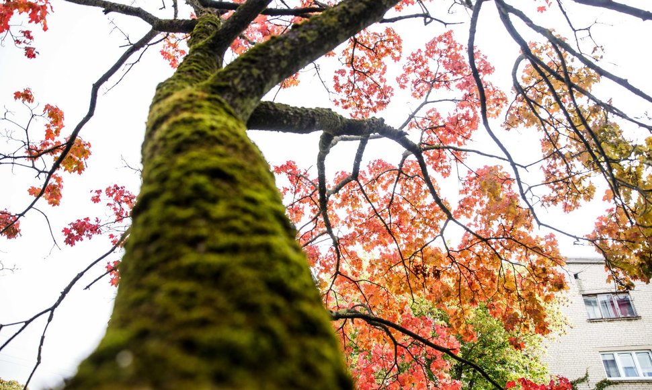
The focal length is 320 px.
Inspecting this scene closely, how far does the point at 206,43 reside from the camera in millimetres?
2146

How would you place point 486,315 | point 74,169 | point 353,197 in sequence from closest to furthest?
point 74,169, point 353,197, point 486,315

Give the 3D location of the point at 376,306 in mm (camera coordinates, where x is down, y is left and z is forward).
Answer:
(2211, -1003, 6340)

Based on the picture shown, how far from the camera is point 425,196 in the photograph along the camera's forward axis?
707 centimetres

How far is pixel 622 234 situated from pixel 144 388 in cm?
538

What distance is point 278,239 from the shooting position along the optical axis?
85 centimetres

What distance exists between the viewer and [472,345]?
16.0 meters

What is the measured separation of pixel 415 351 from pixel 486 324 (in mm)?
10974

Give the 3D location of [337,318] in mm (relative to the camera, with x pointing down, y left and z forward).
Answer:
(1355, -122, 3525)

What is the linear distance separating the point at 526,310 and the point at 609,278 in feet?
3.83

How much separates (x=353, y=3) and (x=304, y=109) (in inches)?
29.3

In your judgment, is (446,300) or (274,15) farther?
(446,300)

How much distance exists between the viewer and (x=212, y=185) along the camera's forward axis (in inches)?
34.9

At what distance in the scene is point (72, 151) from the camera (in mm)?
5160

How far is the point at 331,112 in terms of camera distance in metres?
2.73

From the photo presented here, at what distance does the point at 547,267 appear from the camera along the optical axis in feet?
16.6

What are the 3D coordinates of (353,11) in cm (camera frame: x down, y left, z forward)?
(-109, -17, 190)

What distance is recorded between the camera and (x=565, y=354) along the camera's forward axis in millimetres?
14992

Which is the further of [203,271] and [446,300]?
[446,300]

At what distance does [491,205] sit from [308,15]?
4182mm

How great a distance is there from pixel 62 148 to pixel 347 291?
18.3 feet

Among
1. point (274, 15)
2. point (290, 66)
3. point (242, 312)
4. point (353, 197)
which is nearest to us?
point (242, 312)

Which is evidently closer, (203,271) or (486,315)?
(203,271)
